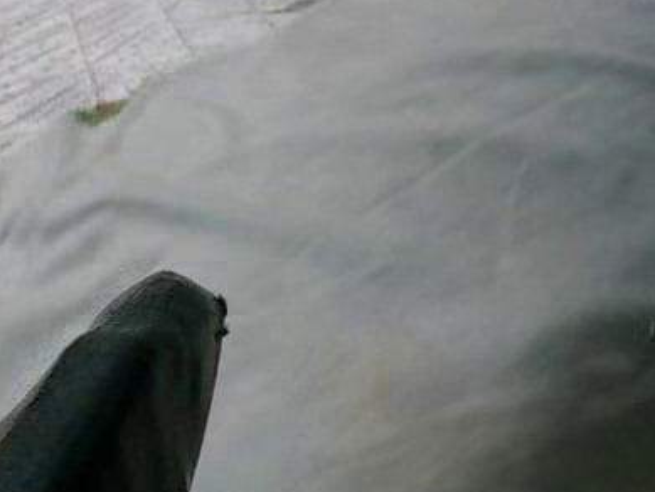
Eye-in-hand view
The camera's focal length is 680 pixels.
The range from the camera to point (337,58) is 31 centimetres.
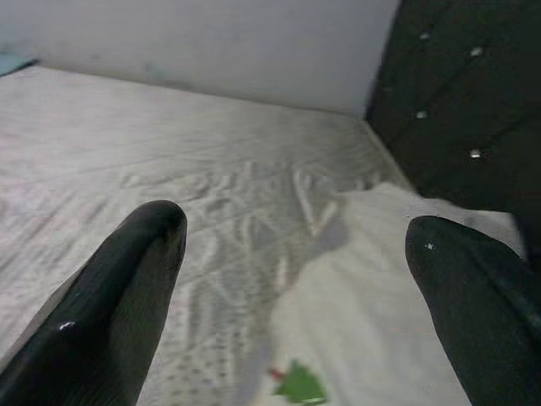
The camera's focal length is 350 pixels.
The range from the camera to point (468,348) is 7 centimetres.
